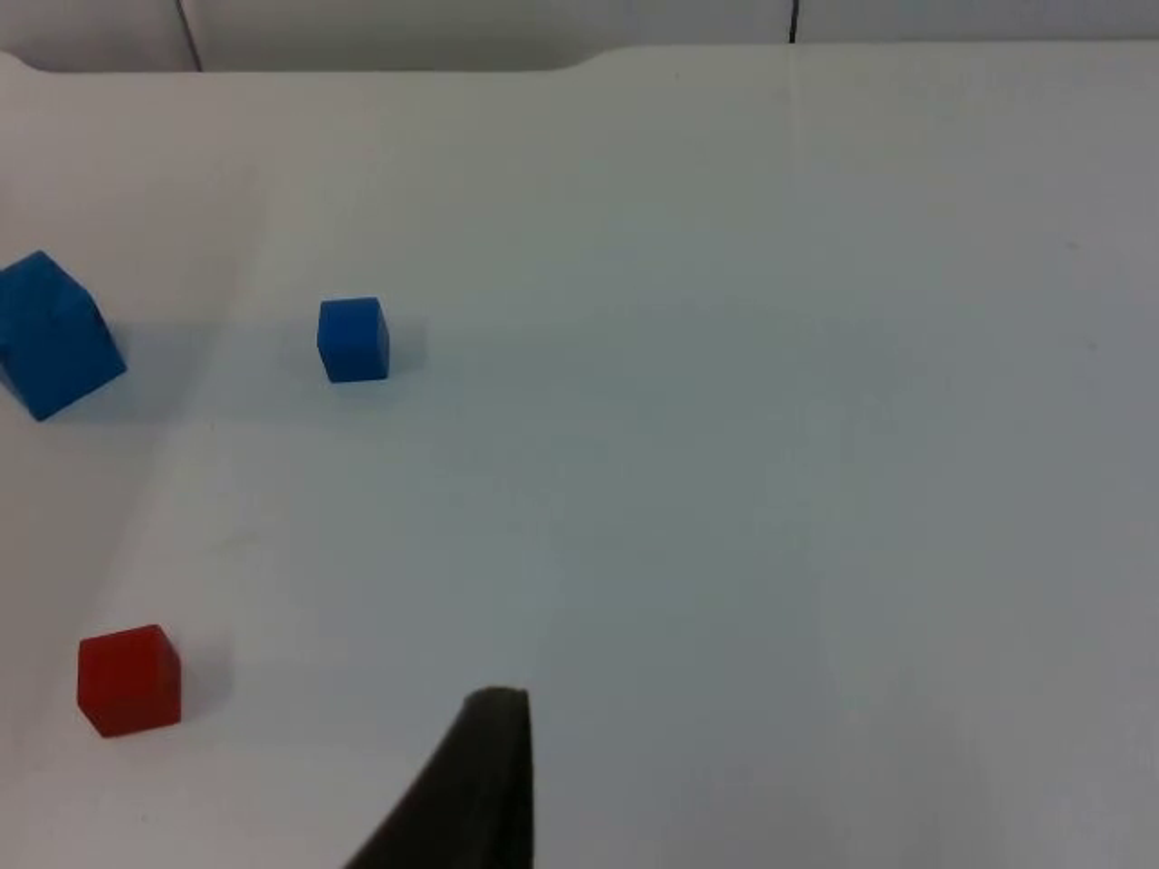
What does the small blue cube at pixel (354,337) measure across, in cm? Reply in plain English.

For the small blue cube at pixel (354,337), the width is 3.4 cm.

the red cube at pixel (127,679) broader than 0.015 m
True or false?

true

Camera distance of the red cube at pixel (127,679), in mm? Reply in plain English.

The red cube at pixel (127,679) is at a depth of 412 mm.

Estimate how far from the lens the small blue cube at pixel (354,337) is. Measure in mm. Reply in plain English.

The distance from the camera to the small blue cube at pixel (354,337) is 525 mm.

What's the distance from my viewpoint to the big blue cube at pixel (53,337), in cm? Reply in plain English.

The big blue cube at pixel (53,337) is at a depth of 51.5 cm.

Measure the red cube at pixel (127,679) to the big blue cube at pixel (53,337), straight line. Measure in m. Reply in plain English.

The big blue cube at pixel (53,337) lies at a distance from the red cube at pixel (127,679) of about 0.189 m.

